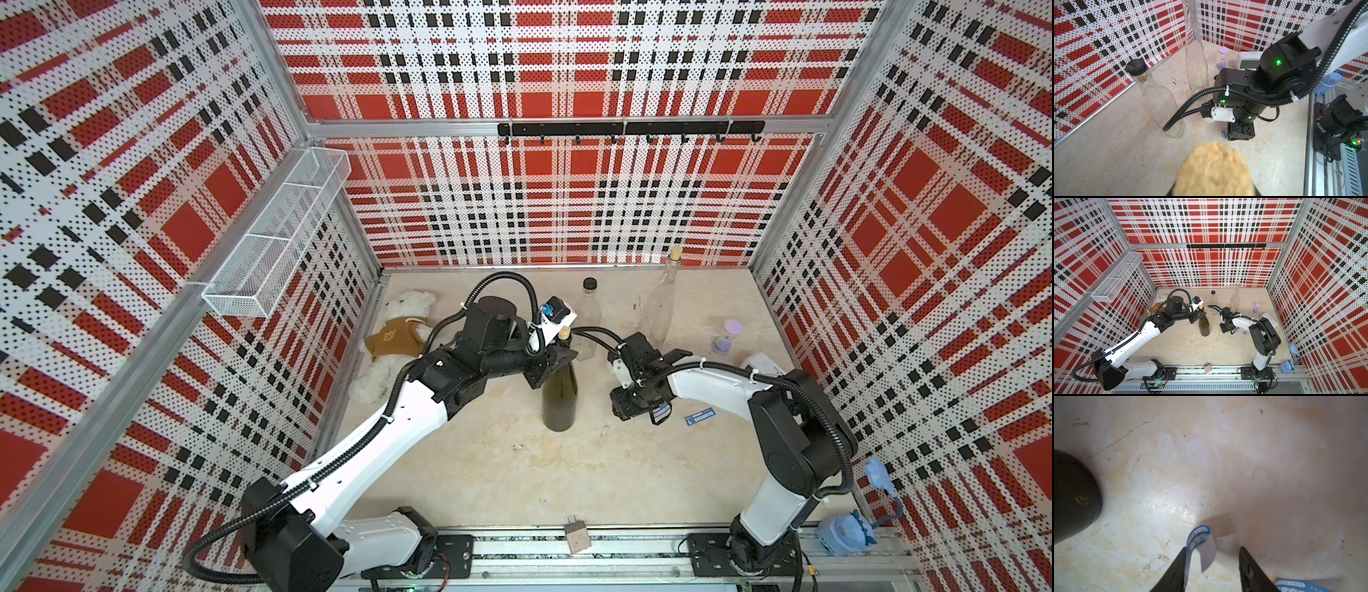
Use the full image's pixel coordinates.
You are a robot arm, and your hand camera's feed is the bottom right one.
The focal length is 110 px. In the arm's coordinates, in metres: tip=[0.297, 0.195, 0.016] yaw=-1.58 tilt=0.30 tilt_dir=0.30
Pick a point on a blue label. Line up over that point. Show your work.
Blue label: pixel (1200, 543)
Spot straight below the gripper: (1212, 553)
Error right in the image ~ -0.010 m
Error up in the image ~ 0.011 m
Image right, in the arm's axes = (cos(yaw), sin(yaw)) = (cos(-1.58), sin(-1.58)) = (-0.009, -1.000)
Image up, in the arm's axes = (-sin(yaw), cos(yaw)) = (1.000, -0.009)
Move = error right * image right + error up * image up = -0.010 * (-0.009, -1.000) + 0.011 * (1.000, -0.009) = (0.011, 0.010) m
Target = tip + move = (0.297, 0.195) + (0.011, 0.010) = (0.308, 0.205) m
Length of the move = sqrt(0.011**2 + 0.010**2) = 0.015 m
Lined up already (within 0.02 m)? 0.015 < 0.02, so yes
